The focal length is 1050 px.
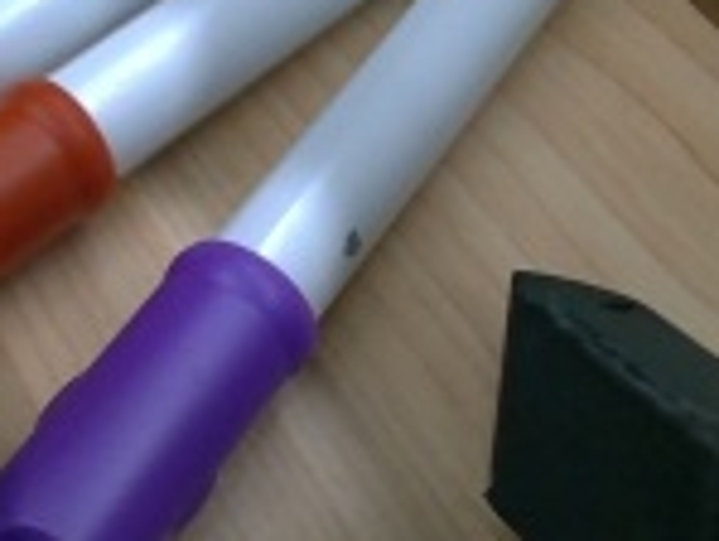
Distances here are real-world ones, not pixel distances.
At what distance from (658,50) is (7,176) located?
0.317 feet

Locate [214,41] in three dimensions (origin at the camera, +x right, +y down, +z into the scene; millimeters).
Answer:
(-17, -27, 123)

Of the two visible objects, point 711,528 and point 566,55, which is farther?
point 566,55

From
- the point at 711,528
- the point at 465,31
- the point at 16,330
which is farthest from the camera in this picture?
the point at 465,31

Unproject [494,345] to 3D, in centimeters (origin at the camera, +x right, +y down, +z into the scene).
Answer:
(1.5, 0.9, 12.8)

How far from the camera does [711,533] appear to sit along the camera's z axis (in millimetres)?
73

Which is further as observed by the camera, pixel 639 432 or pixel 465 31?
pixel 465 31

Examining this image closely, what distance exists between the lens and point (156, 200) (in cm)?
12.6

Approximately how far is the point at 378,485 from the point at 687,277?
5.0cm

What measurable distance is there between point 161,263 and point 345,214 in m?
0.022

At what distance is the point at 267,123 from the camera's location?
136 millimetres

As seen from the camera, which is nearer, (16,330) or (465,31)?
(16,330)

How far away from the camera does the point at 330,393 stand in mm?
119

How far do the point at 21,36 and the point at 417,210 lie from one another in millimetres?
53

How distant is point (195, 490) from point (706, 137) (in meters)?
0.089

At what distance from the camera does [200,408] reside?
0.331 feet

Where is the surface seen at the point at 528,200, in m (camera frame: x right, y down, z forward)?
(0.020, -0.009, 0.140)

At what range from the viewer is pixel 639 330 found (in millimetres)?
88

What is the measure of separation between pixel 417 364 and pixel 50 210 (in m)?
0.045

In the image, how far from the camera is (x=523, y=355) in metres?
0.094

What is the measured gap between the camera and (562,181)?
0.143m

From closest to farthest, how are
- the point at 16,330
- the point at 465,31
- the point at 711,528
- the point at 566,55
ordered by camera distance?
1. the point at 711,528
2. the point at 16,330
3. the point at 465,31
4. the point at 566,55

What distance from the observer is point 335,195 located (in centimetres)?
11.6
